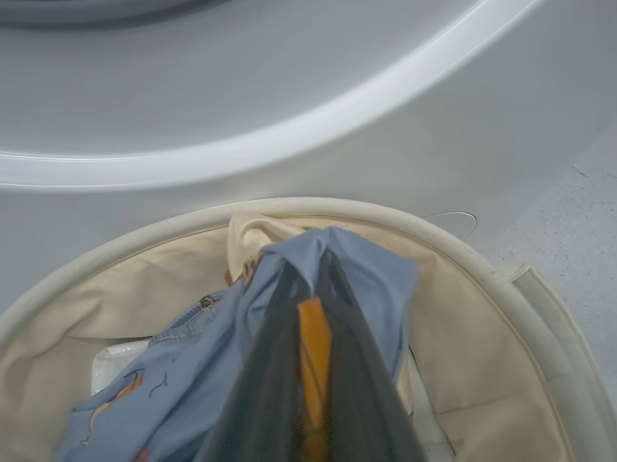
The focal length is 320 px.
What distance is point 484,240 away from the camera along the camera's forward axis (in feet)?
1.16

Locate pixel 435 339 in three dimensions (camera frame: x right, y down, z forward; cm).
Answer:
(8.4, 7.2, 20.7)

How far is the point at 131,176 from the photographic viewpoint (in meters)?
0.20

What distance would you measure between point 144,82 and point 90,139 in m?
0.05

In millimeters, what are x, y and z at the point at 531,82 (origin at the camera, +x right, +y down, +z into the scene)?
(124, -83, 166)

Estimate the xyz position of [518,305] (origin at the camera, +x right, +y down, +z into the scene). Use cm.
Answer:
(10.7, 3.8, 15.6)

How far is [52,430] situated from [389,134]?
288mm

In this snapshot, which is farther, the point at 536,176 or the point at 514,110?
the point at 536,176

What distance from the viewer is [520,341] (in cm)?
15.7

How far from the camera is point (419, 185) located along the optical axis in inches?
9.35

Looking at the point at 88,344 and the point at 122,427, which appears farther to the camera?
the point at 88,344

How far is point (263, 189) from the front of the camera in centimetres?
21.7

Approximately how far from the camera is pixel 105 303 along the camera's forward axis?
0.769 ft

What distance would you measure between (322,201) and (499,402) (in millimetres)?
151

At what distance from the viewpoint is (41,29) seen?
13.3 centimetres

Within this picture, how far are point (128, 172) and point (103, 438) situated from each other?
15.1 cm

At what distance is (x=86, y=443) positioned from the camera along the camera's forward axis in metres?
0.18

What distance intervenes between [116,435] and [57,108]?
17.4 centimetres

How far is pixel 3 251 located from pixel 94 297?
76 mm

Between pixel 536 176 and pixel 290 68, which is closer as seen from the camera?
pixel 290 68

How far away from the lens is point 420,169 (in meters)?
0.22
